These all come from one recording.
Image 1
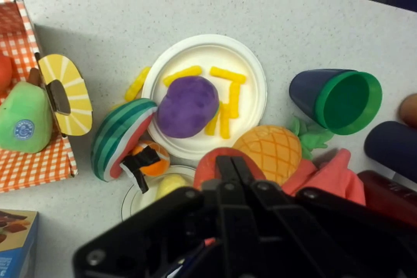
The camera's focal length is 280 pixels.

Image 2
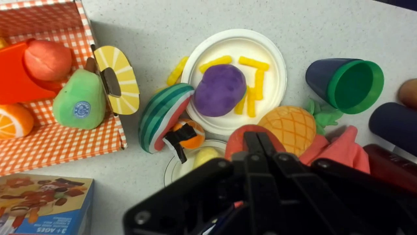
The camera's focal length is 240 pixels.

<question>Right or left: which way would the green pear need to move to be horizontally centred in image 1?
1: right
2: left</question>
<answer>1: right</answer>
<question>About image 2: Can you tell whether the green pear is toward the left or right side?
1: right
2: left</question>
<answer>2: left</answer>
